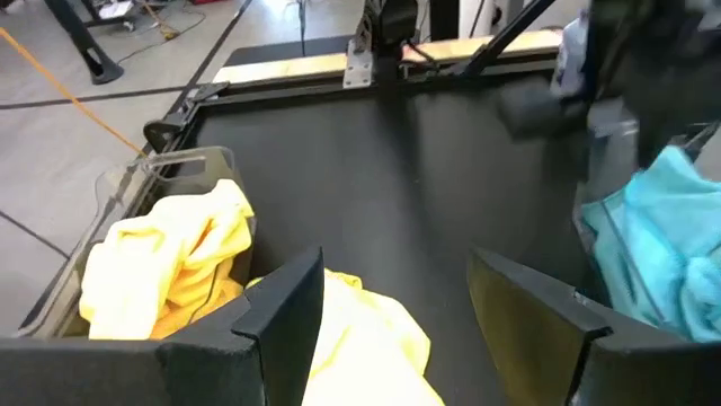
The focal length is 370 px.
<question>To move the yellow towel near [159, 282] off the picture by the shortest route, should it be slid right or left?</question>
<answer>left</answer>
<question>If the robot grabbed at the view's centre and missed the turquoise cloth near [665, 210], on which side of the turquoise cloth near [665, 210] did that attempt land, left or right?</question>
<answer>left</answer>
